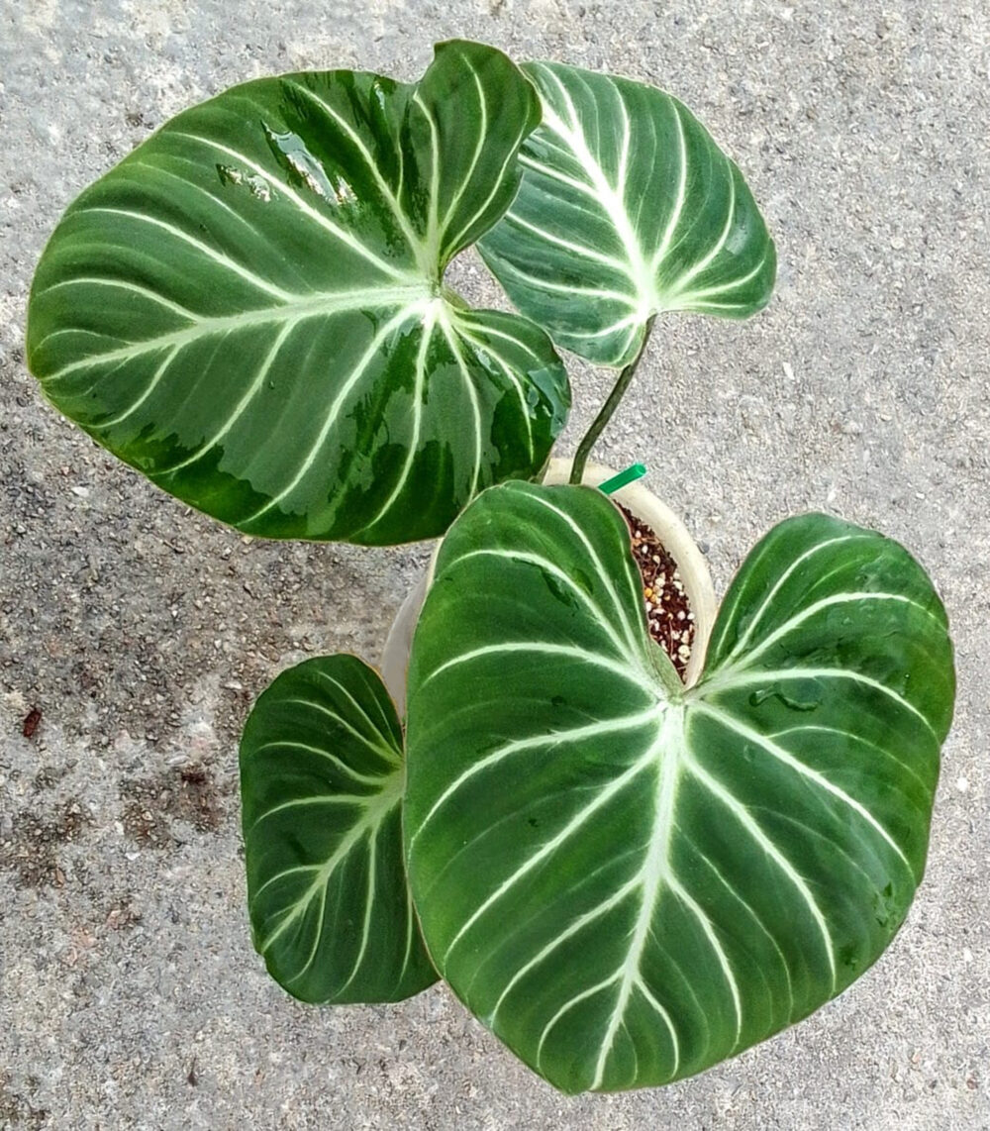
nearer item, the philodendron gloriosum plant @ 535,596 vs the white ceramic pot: The philodendron gloriosum plant.
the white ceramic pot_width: 16 centimetres.
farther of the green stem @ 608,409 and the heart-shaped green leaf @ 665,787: The green stem.
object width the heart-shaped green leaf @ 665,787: 23 centimetres.
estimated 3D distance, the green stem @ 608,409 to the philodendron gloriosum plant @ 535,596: 14 centimetres.
